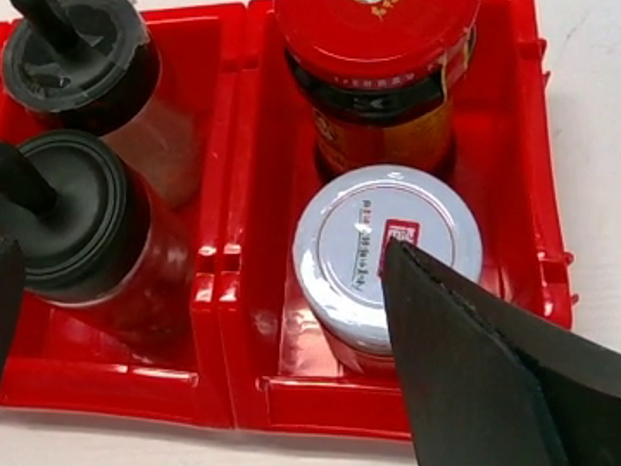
Which lies at the greater depth: the spot at pixel (314,57) or the spot at pixel (425,416)? the spot at pixel (314,57)
Which lies at the greater depth: the spot at pixel (123,373) or the spot at pixel (568,318)? the spot at pixel (123,373)
Which lies at the greater depth: the spot at pixel (302,16) or the spot at pixel (95,107)? the spot at pixel (95,107)
Quick check: how far is the spot at pixel (568,318) from the spot at pixel (123,373)? [cm] 17.1 centimetres
